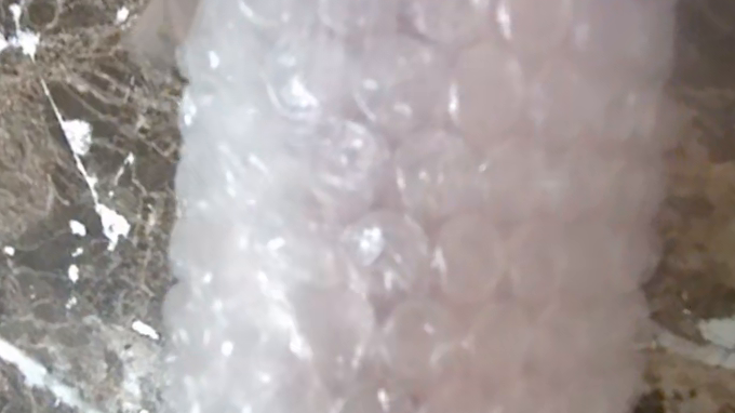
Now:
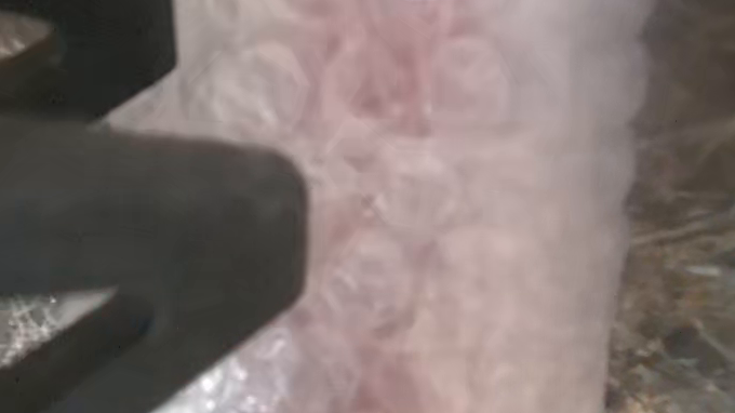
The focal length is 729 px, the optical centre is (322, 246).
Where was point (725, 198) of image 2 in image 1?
out of view
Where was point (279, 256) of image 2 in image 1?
moved
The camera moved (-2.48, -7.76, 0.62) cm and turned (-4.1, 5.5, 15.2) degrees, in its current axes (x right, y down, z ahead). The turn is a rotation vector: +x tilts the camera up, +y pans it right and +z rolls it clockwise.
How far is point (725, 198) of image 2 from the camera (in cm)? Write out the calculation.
Same point in image 1: out of view, so can't triangulate
Estimated depth ≈ 11.8 cm
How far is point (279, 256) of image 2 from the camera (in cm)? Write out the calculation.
Same point in image 1: it moved, so can't triangulate
Estimated depth ≈ 6.8 cm
